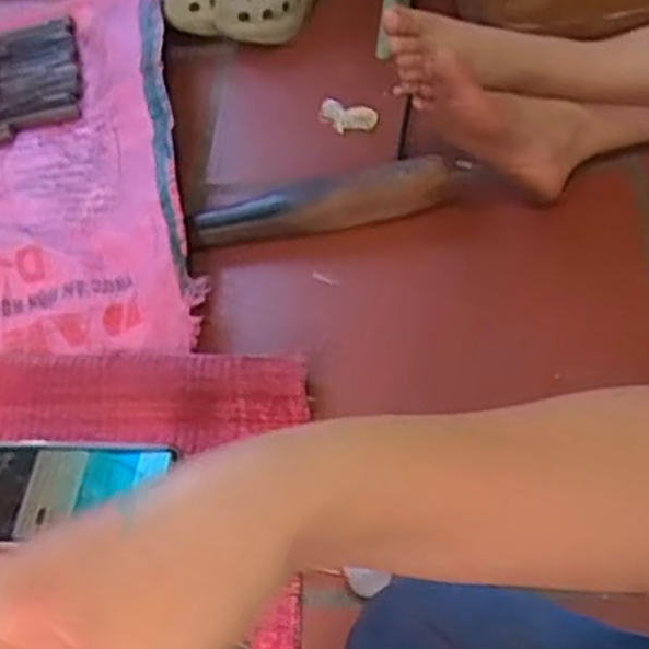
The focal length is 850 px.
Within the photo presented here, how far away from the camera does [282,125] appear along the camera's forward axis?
3.521ft

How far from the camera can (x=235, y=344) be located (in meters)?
0.898

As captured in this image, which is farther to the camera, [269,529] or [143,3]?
[143,3]

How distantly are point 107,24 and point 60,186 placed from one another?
0.901 ft

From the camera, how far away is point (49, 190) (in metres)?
1.054

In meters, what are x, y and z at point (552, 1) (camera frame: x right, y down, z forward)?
(0.247, -0.347, 0.926)

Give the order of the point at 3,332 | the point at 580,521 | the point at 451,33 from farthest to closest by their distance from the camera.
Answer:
1. the point at 3,332
2. the point at 451,33
3. the point at 580,521

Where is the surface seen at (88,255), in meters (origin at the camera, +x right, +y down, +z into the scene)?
(-0.244, -0.069, 0.953)

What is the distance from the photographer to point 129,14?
1.196 metres

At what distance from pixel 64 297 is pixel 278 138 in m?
0.318

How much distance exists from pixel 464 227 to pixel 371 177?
11.3 cm

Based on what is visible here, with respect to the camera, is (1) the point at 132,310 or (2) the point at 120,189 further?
(2) the point at 120,189

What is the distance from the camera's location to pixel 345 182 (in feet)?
3.036

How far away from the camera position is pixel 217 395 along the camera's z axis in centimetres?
81.9

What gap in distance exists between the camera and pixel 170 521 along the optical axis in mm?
230

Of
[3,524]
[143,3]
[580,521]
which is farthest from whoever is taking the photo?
[143,3]

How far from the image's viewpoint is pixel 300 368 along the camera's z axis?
819 millimetres

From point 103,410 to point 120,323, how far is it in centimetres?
10.2

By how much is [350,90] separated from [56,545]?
3.030 ft

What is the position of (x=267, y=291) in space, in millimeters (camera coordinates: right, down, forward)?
(-56, -32, 908)

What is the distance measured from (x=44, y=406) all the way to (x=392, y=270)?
37.0cm

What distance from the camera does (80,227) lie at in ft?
3.246
